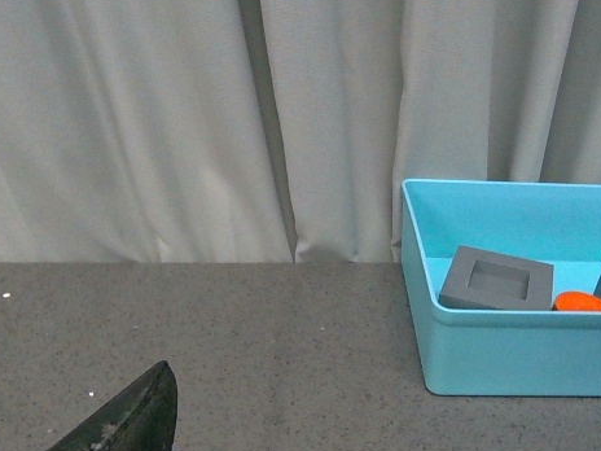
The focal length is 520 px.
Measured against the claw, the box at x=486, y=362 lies right.
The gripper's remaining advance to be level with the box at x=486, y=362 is 25.4 cm.
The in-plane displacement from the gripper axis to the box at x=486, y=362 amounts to 11.2 cm right and 20.4 cm down.
